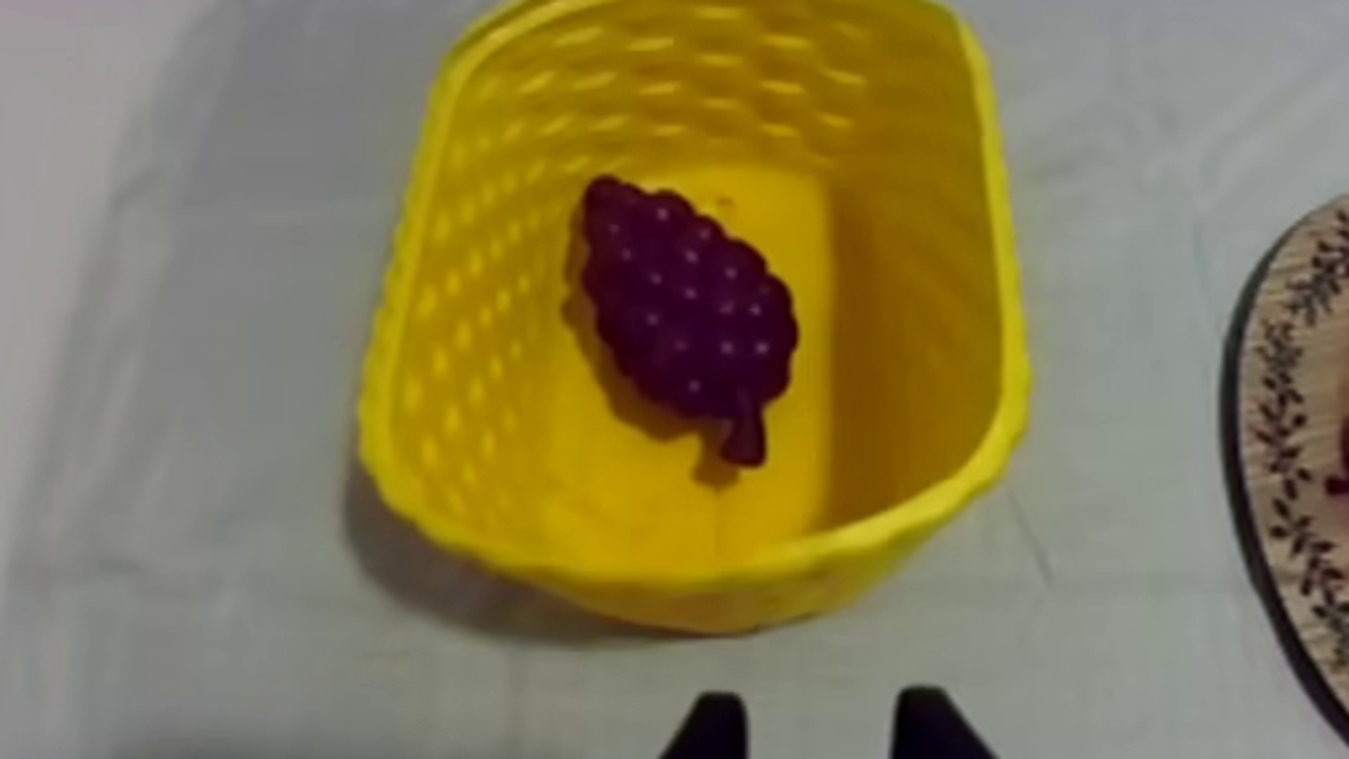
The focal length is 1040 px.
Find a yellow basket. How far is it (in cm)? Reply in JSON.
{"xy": [781, 95], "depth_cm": 39.6}
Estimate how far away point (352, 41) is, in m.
0.48
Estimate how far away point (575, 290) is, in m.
0.41
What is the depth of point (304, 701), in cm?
35.7
